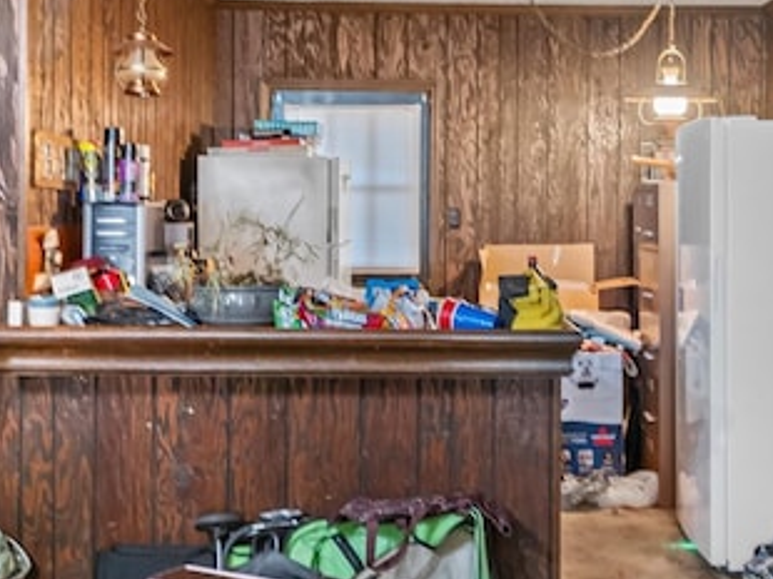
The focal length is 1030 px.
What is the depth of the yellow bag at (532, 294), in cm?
319.3
